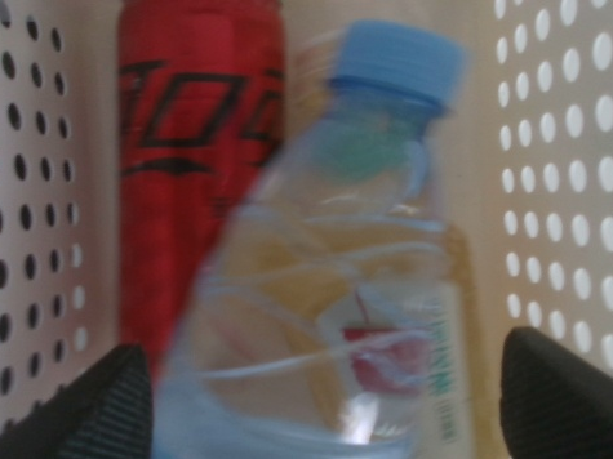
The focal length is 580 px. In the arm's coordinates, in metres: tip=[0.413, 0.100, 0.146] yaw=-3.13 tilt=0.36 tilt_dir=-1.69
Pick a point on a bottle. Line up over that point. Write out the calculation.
Bottle: pixel (291, 387)
Going straight down, the gripper lands at: (318, 335)
Offset right in the picture ≈ -0.009 m
Offset up in the picture ≈ -0.014 m
Picture right, in the arm's axes = (cos(yaw), sin(yaw)) = (cos(-3.13), sin(-3.13)) = (-1.000, -0.012)
Picture up, in the arm's axes = (-sin(yaw), cos(yaw)) = (0.012, -1.000)
Move = offset right × picture right + offset up × picture up = -0.009 × (-1.000, -0.012) + (-0.014) × (0.012, -1.000) = (0.009, 0.014) m
Goal = tip + move = (0.413, 0.100) + (0.009, 0.014) = (0.422, 0.114) m
Length of the move = √(0.009² + 0.014²) = 0.017 m
Already lined up (within 0.02 m)? 0.017 < 0.02, so yes
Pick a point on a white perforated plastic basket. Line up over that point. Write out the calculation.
White perforated plastic basket: pixel (9, 108)
Going straight down, the gripper lands at: (318, 335)
Offset right in the picture ≈ -0.082 m
Offset up in the picture ≈ 0.067 m
Picture right, in the arm's axes = (cos(yaw), sin(yaw)) = (cos(-3.13), sin(-3.13)) = (-1.000, -0.012)
Picture up, in the arm's axes = (-sin(yaw), cos(yaw)) = (0.012, -1.000)
Move = offset right × picture right + offset up × picture up = -0.082 × (-1.000, -0.012) + 0.067 × (0.012, -1.000) = (0.083, -0.066) m
Goal = tip + move = (0.413, 0.100) + (0.083, -0.066) = (0.496, 0.034) m
Length of the move = √(0.083² + (-0.066)²) = 0.106 m
Already lined up (within 0.02 m)? 0.106 ≥ 0.02, so no
